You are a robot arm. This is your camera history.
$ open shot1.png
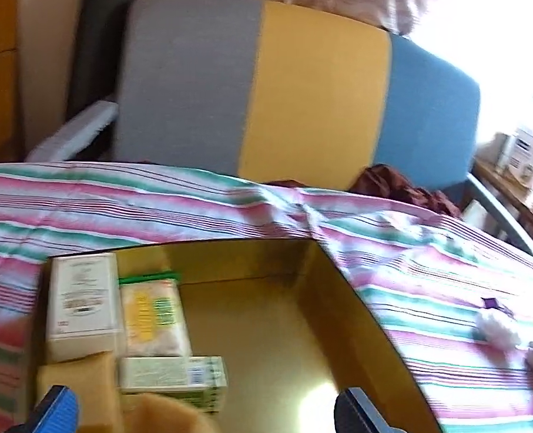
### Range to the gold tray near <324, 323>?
0.347 metres

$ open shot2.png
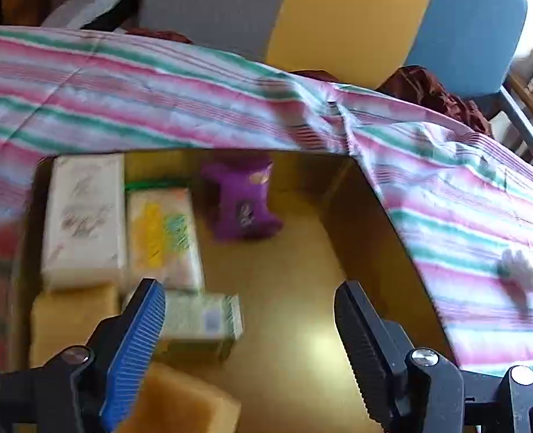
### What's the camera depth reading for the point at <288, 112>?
0.418 metres

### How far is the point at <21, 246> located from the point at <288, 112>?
0.331 metres

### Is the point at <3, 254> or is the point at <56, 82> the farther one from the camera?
the point at <56, 82>

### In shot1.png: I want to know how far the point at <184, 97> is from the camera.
0.967 metres

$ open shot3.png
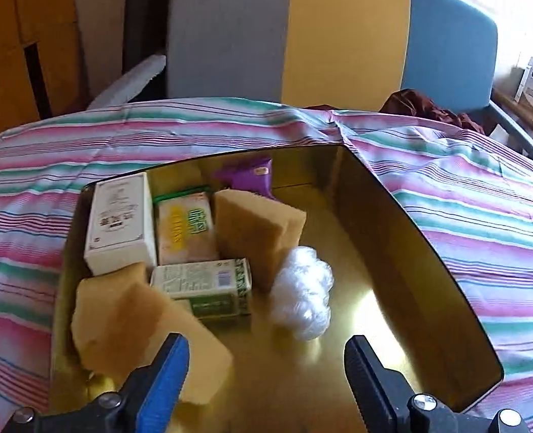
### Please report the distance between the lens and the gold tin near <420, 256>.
0.232 metres

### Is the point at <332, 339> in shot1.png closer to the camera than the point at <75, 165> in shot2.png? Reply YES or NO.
NO

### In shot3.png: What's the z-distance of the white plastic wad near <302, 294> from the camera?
0.198 metres

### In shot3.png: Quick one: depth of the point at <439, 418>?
0.058 metres

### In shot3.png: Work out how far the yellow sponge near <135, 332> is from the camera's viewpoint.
0.132 metres

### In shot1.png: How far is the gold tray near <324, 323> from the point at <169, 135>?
0.806 metres

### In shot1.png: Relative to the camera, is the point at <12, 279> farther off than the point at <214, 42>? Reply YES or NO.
NO

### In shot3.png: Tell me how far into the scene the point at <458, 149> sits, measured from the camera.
0.441 metres

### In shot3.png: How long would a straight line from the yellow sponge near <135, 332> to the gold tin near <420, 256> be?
0.215 metres

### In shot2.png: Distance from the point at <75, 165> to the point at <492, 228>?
0.498 metres

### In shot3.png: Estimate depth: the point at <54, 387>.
0.128 metres

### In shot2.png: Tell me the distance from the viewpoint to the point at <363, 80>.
0.936 metres

